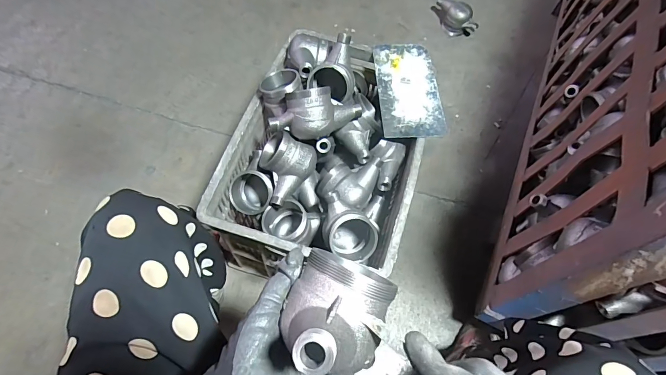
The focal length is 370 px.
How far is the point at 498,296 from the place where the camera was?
0.69 m

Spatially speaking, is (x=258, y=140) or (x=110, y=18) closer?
(x=258, y=140)

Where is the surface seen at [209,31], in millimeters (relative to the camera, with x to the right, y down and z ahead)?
(-472, -599, 1403)

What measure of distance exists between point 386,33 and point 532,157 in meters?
0.75

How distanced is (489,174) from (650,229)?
69.5 cm

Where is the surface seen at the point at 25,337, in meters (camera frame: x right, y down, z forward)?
(-0.702, 0.342, 0.837)

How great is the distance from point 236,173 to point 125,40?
1.10m

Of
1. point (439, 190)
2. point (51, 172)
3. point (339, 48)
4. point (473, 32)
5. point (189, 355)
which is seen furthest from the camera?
point (473, 32)

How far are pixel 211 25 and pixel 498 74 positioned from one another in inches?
42.87

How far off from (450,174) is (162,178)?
2.759ft

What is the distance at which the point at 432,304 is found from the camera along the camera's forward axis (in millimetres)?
860

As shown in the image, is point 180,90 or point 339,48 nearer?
point 339,48

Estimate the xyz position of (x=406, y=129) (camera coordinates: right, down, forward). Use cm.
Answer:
(14.6, -11.5, 72.7)

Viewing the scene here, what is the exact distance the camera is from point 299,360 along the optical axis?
0.22m

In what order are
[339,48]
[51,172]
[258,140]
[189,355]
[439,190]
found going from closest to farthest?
[189,355] → [339,48] → [258,140] → [439,190] → [51,172]

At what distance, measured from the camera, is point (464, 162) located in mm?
1080

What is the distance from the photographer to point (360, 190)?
28.37 inches

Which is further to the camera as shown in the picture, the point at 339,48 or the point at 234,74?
the point at 234,74

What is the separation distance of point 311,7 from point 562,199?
117.8 centimetres

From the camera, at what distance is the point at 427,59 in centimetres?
82.4

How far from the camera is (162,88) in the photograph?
1290 mm

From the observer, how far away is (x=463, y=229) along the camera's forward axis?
3.117 ft

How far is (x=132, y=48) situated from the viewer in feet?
4.60
